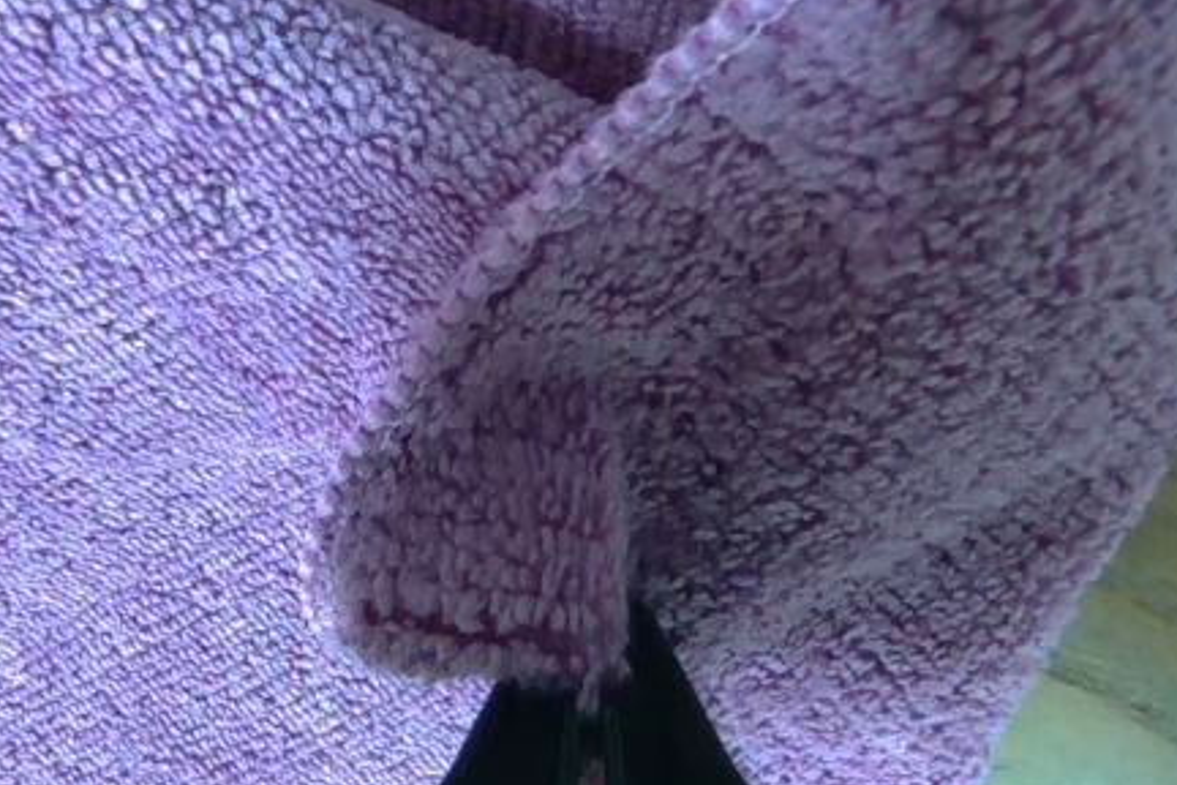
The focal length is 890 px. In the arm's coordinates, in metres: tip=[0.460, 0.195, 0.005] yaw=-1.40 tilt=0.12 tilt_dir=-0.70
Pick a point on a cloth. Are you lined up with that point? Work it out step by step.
Cloth: pixel (505, 516)
Going straight down, the gripper lands at: (566, 598)
Error right in the picture ≈ -0.007 m
Error up in the picture ≈ 0.020 m
Picture right, in the arm's axes = (cos(yaw), sin(yaw)) = (cos(-1.40), sin(-1.40)) = (0.170, -0.985)
Picture up, in the arm's axes = (-sin(yaw), cos(yaw)) = (0.985, 0.170)
Move = error right × picture right + error up × picture up = -0.007 × (0.170, -0.985) + 0.020 × (0.985, 0.170) = (0.019, 0.010) m
Goal = tip + move = (0.460, 0.195) + (0.019, 0.010) = (0.479, 0.205) m
Length of the move = √(0.019² + 0.010²) = 0.021 m
Lined up (within 0.02 m)? 0.021 ≥ 0.02, so no
